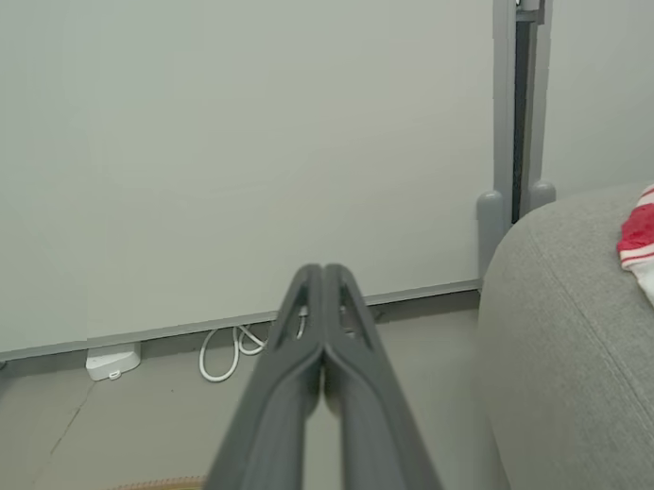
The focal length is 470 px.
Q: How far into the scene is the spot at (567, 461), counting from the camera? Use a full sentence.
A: The distance between the lens and the spot at (567, 461) is 28.8 cm.
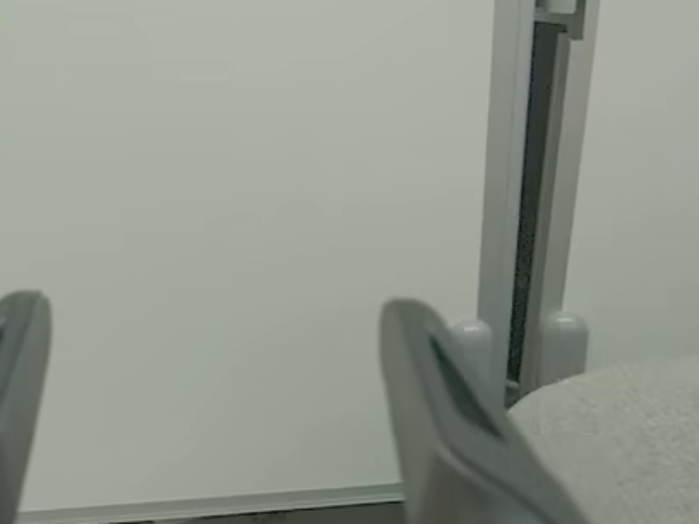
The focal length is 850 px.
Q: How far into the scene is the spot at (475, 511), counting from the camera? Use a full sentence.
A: The distance between the lens and the spot at (475, 511) is 7.9 cm.
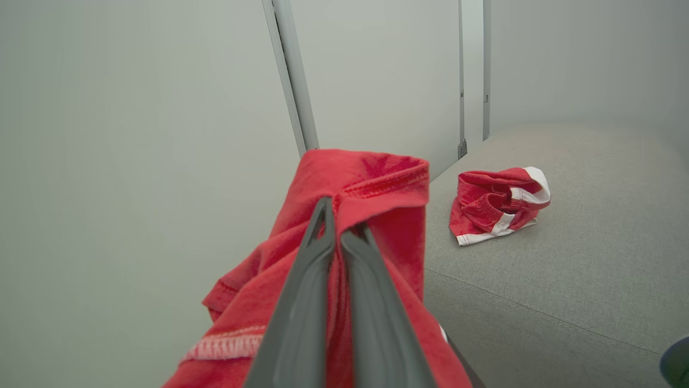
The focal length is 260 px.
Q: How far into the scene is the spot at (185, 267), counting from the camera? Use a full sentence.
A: The distance between the lens and the spot at (185, 267) is 51.4 cm.
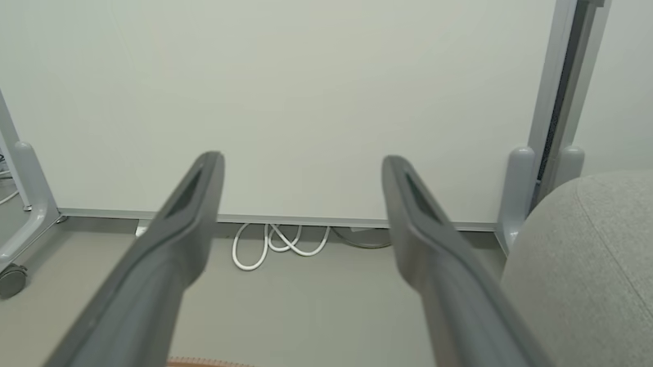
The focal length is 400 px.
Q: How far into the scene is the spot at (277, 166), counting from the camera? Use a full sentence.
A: The distance between the lens and the spot at (277, 166) is 74.7 cm.
